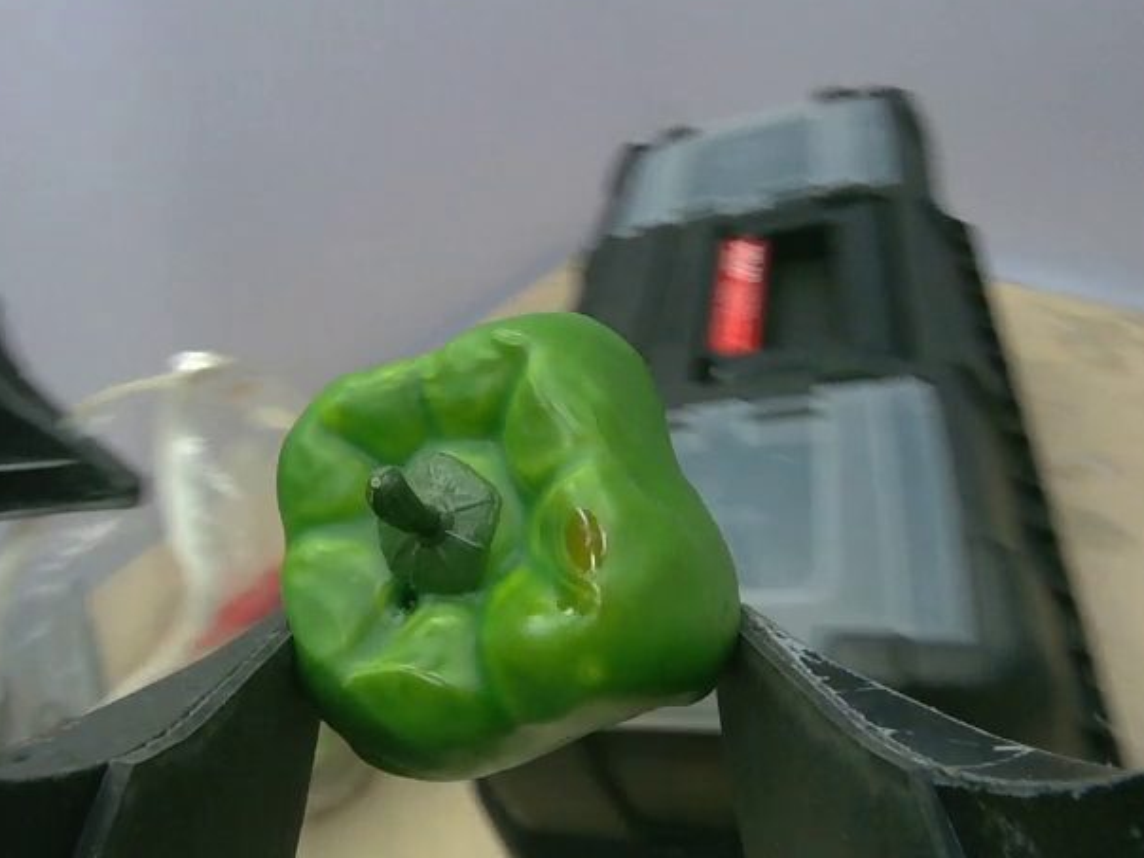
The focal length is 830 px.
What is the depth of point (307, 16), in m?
0.71
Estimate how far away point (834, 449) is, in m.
0.27
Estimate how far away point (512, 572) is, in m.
0.11
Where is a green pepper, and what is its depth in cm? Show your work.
Position in the image: (512, 578)
Edges: (289, 620), (685, 478)
Size in pixels = sqrt((685 - 289)^2 + (620 - 478)^2) = 421 px
True size: about 6.0 cm
Distance = focal length * true size / size in pixels = 830 * 6.0 / 421 = 11.8 cm
